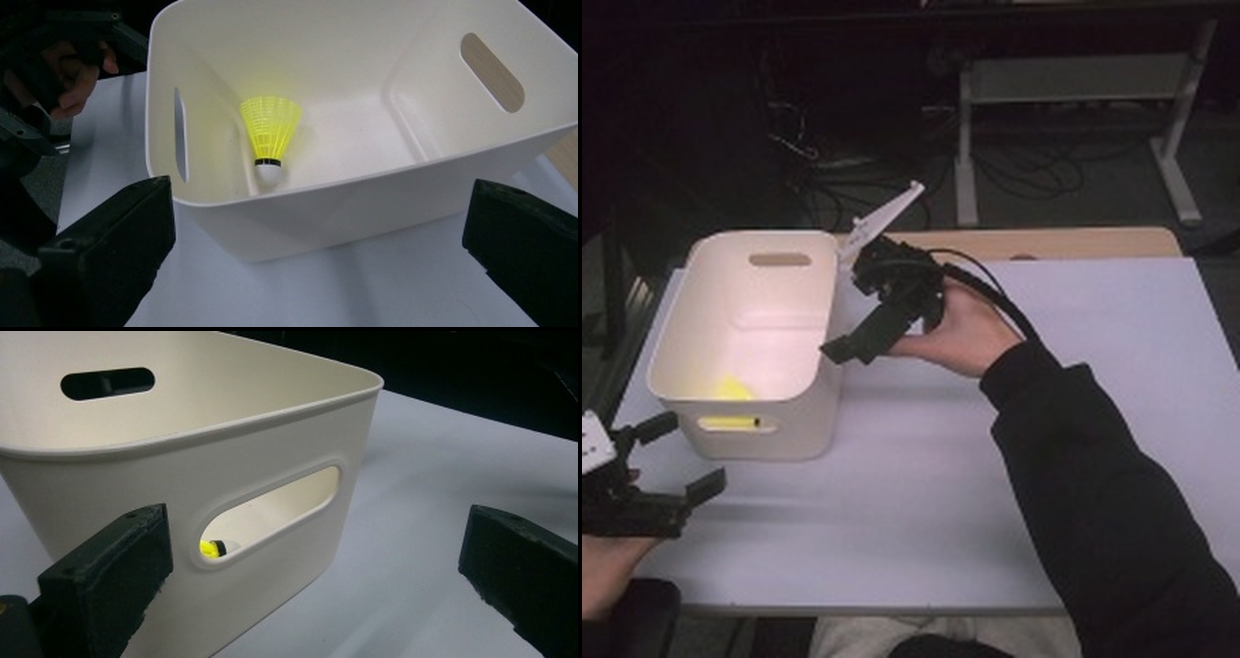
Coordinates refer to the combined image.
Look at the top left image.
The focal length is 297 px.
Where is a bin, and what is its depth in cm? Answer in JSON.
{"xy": [353, 184], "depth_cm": 14.3}
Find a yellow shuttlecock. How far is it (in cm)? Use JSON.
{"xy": [270, 128], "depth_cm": 28.8}
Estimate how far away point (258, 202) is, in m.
0.140
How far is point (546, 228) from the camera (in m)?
0.064
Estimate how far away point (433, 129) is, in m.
0.320
